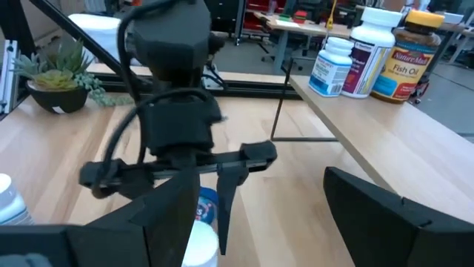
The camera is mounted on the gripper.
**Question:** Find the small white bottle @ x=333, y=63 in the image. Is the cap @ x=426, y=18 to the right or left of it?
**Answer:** right

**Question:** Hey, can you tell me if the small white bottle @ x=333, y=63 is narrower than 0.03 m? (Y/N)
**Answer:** N

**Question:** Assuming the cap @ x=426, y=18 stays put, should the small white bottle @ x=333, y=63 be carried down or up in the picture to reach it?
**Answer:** up

